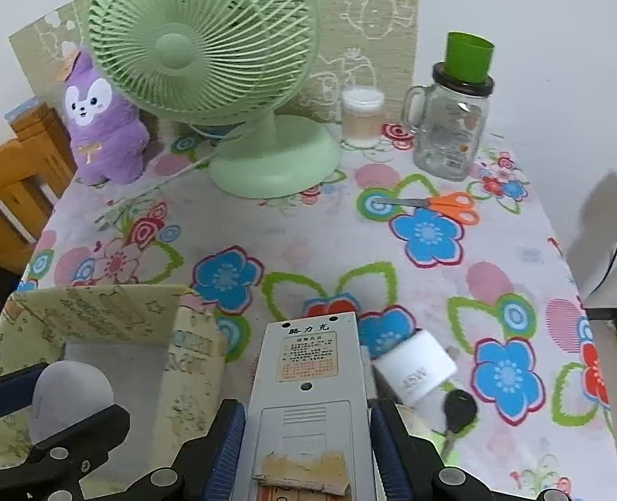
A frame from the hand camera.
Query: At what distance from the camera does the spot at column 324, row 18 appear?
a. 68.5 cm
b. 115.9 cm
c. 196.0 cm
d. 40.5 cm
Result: d.
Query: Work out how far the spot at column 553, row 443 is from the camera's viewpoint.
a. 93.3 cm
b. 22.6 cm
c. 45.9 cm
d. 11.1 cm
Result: b.
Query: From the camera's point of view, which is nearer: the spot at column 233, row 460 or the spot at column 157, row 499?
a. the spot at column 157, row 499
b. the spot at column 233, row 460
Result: a.
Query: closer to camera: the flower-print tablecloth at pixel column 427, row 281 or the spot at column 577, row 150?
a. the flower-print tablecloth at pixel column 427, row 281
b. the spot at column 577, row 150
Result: a.
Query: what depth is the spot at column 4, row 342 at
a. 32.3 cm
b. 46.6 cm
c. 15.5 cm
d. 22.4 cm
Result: d.
